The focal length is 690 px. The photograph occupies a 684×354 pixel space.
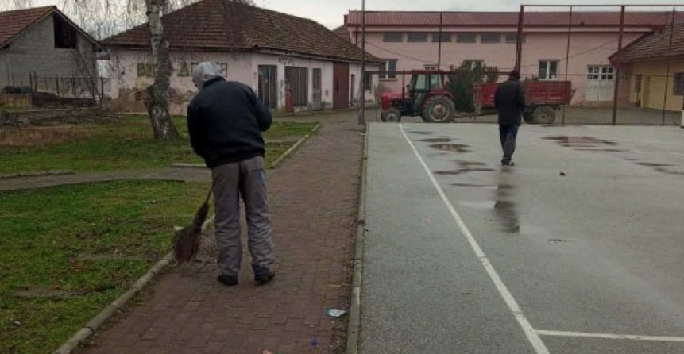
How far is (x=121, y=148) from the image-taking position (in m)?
17.2

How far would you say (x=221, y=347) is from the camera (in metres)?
4.33

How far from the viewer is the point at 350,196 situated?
10.1 metres

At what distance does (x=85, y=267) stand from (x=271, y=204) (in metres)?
3.53

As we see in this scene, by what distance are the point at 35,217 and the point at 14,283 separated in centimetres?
302

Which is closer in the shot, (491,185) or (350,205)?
(350,205)

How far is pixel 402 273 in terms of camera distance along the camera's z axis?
6.04 meters

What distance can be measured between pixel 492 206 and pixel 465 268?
323 cm

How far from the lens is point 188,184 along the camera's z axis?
1132cm

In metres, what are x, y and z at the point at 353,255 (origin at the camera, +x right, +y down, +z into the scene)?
(0.12, 0.76, 6.66)

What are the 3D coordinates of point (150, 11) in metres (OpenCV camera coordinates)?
(-4.79, -4.15, 17.17)

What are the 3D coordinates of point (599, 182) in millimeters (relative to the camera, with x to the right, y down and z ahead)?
(4309, 100, 11484)

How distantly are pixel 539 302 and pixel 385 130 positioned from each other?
1770 cm

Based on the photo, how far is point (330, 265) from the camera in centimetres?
632

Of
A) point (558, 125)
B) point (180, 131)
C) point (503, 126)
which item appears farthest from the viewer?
point (558, 125)

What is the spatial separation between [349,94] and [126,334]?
38.3 meters

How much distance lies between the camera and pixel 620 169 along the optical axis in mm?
13273

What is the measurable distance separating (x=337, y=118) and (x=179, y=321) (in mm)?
27189

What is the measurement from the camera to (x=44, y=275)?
586 centimetres

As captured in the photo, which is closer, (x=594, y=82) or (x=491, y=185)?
(x=491, y=185)

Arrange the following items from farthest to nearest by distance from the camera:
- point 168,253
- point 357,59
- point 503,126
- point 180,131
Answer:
point 357,59
point 180,131
point 503,126
point 168,253

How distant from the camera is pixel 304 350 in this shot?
14.1 feet

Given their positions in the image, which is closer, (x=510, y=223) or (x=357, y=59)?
(x=510, y=223)
